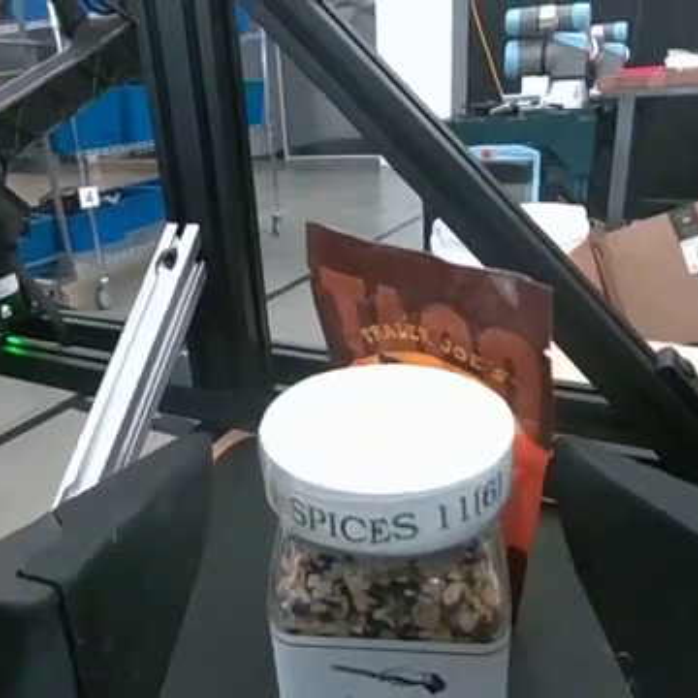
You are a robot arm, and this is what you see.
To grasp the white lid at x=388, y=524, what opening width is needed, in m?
0.040 m.
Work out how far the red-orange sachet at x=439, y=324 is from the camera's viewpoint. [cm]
15.6 cm.
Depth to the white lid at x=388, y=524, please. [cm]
9.4 cm.
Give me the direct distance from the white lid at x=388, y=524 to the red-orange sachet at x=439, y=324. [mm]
72 mm.
